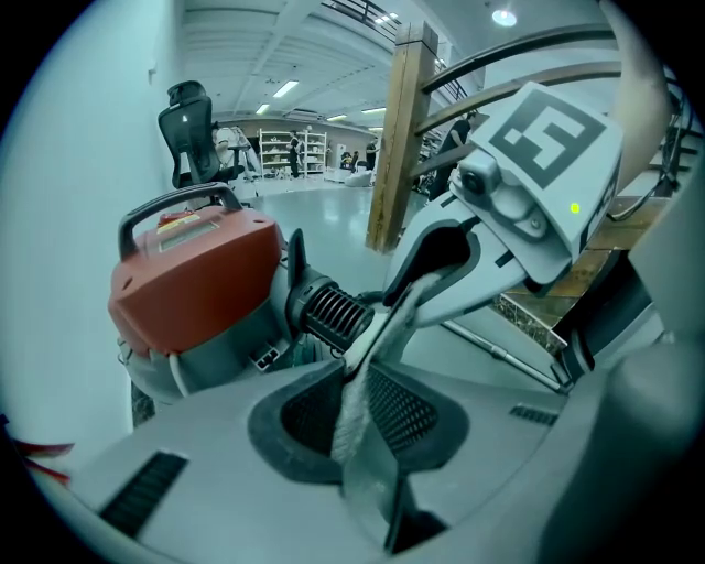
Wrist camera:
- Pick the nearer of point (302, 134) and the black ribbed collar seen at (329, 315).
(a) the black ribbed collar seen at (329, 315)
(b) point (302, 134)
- a
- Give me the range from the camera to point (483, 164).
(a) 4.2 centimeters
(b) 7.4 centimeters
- b
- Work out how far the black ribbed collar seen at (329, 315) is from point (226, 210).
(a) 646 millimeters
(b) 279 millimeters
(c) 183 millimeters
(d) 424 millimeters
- c
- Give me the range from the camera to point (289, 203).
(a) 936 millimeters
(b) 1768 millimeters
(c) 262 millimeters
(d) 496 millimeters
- b
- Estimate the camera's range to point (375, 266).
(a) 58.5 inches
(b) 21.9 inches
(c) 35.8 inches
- c
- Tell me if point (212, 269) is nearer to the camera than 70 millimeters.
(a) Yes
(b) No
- b
